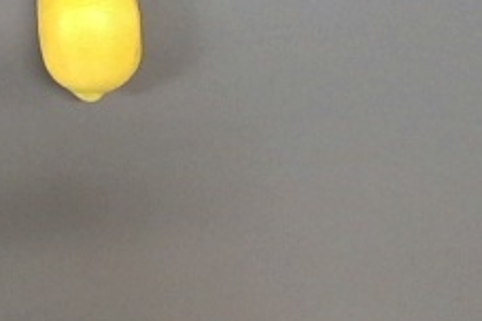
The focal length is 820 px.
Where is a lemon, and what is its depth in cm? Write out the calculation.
Pixel: (85, 1)
Opposite edges: (39, 25), (139, 25)
Apparent size = 139 - 39 = 100 px
Actual size ≈ 6.0 cm
Distance = focal length * actual size / apparent size = 820 * 6.0 / 100 = 49.2 cm
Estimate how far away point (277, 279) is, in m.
0.578
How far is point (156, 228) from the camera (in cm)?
57.1
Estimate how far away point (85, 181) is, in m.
0.565
